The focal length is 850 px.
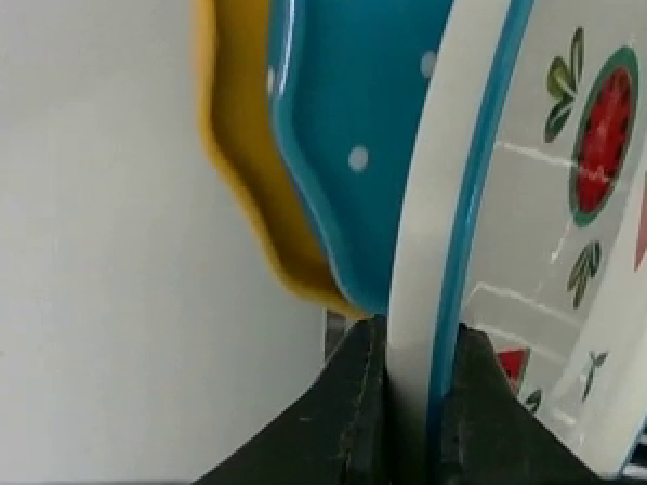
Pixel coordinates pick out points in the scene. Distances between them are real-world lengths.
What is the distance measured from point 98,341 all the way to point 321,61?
0.257 meters

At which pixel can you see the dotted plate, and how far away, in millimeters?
(394, 3), 226 millimeters

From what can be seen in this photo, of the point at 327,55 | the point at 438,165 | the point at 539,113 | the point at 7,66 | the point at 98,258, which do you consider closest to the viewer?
the point at 438,165

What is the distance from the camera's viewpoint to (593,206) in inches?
7.58

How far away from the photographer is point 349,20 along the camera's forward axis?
0.219 meters

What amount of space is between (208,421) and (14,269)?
14.7cm

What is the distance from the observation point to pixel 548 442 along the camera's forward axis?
89mm

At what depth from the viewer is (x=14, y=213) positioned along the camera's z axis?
393mm

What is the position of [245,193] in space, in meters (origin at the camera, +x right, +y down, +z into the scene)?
(-0.021, -0.014, 0.242)

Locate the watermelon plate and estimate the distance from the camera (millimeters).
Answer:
(611, 111), 186 millimeters

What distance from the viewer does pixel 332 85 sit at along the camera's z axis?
221mm

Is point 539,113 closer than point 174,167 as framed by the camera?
Yes

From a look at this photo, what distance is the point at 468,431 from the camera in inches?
3.65

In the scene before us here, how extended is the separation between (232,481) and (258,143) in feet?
0.533

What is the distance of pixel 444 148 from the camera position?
0.105m

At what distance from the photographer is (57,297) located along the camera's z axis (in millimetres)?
412

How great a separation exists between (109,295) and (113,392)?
0.049 metres

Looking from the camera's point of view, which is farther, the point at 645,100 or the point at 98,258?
the point at 98,258

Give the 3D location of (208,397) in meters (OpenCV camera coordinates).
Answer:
(-0.062, 0.086, 0.489)
